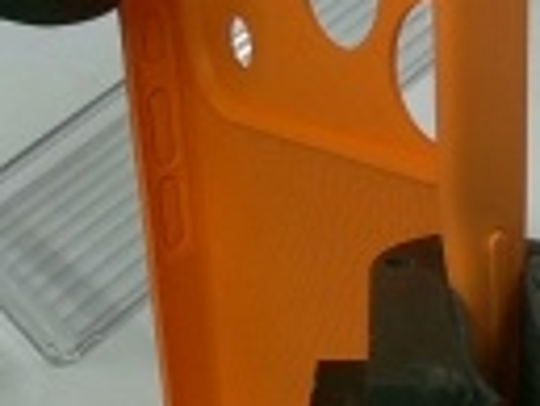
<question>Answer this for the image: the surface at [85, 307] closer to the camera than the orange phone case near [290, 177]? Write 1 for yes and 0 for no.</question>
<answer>0</answer>
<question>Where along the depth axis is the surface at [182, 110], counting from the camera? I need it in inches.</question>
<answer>Close to 5.3 in.</answer>
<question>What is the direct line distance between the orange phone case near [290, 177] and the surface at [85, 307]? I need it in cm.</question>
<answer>Straight line: 21.5 cm.</answer>
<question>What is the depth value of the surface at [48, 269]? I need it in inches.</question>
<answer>The camera is 13.1 in from the surface at [48, 269].</answer>
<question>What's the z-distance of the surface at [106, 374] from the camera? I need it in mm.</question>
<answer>Around 295 mm.</answer>
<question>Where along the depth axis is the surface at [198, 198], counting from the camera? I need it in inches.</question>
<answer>It's 5.4 in away.</answer>
